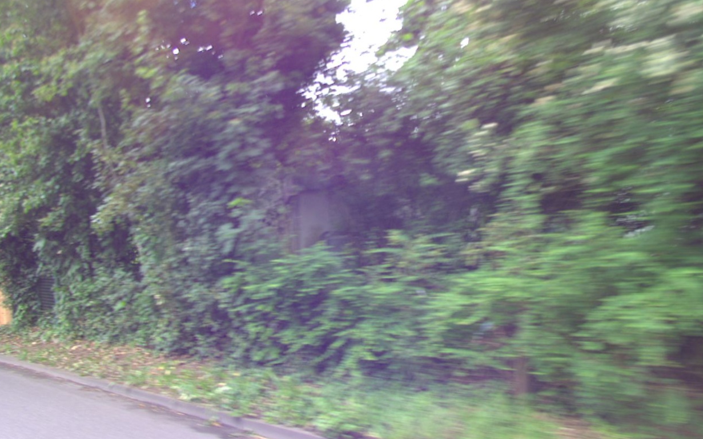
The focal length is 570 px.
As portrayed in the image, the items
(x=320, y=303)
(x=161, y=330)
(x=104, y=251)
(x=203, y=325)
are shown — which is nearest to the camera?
(x=320, y=303)

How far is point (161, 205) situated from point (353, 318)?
3339mm

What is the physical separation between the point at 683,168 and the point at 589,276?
904 millimetres

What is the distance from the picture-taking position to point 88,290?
8.19 m

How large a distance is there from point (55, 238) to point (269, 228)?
486 cm

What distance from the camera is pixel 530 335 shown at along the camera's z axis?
4290mm

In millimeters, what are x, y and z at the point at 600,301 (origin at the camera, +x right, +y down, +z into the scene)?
(1592, 514, 3760)

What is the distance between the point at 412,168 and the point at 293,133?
1633 mm

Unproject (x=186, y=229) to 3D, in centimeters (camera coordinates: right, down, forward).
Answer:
(-199, 11, 674)

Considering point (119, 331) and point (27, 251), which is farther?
point (27, 251)

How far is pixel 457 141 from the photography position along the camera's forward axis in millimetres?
6200

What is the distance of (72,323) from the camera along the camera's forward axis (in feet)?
29.1

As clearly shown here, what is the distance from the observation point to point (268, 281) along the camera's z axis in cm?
559

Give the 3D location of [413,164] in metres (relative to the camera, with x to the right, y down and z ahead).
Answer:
(0.75, -0.65, 7.14)

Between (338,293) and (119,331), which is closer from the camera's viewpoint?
(338,293)

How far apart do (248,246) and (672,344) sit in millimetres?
4294

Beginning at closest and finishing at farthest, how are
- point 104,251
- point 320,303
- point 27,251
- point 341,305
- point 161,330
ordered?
point 341,305
point 320,303
point 161,330
point 104,251
point 27,251

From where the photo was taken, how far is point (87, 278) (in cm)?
850

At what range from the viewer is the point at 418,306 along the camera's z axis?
16.7 ft

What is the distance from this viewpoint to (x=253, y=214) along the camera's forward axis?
5.39 meters

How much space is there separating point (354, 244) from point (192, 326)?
2.33 m

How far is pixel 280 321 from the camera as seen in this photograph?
5824 millimetres
